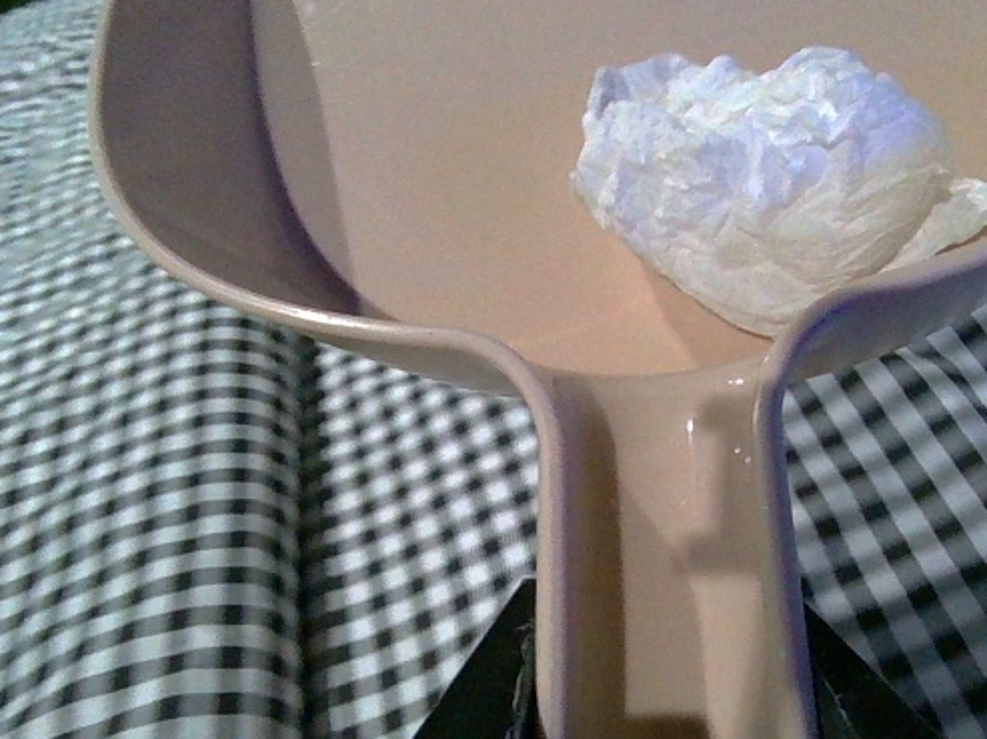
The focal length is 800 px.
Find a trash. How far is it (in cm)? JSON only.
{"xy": [765, 171], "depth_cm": 13.8}
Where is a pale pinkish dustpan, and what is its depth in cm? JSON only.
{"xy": [427, 129], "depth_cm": 20.2}
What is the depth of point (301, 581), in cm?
39.8
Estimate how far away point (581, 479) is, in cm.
9.8
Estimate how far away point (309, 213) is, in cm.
20.1
